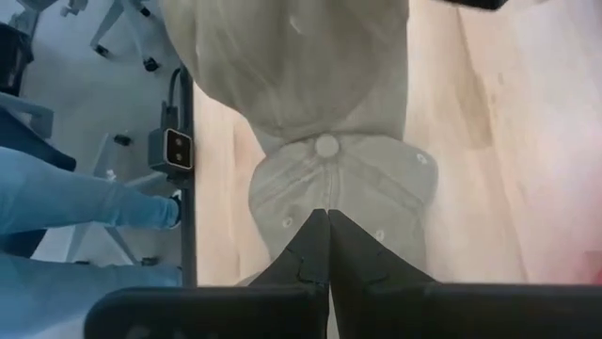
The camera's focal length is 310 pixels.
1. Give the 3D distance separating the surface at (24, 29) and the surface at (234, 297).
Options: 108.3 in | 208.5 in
108.3 in
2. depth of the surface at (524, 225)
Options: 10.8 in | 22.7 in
10.8 in
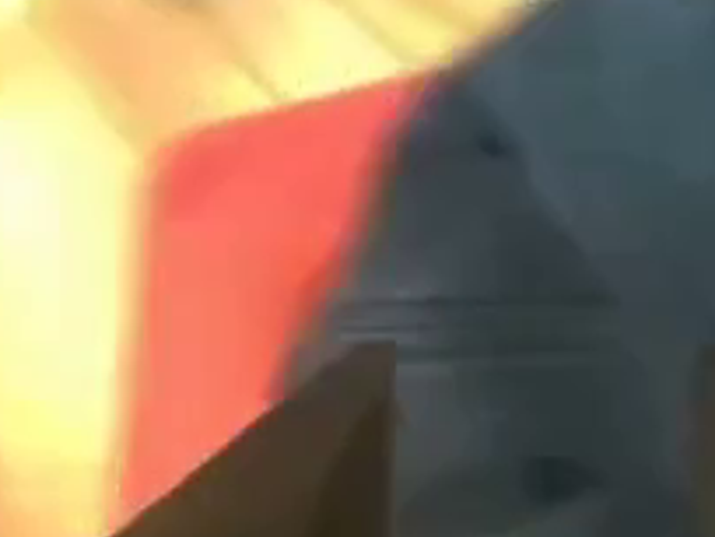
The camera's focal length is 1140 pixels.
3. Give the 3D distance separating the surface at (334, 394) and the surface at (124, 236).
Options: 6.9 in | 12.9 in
12.9 in
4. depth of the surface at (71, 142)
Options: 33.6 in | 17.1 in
17.1 in
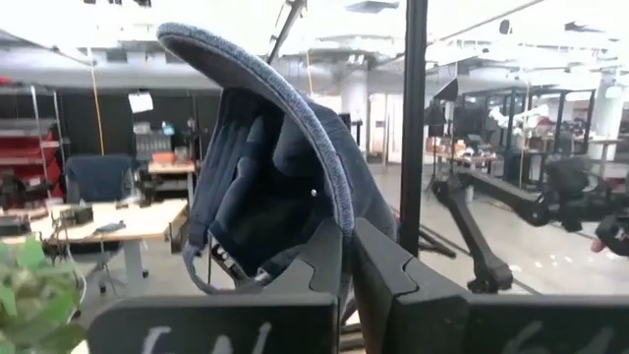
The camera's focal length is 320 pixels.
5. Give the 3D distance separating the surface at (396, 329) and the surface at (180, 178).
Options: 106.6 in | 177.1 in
177.1 in
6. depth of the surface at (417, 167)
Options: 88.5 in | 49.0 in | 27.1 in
27.1 in
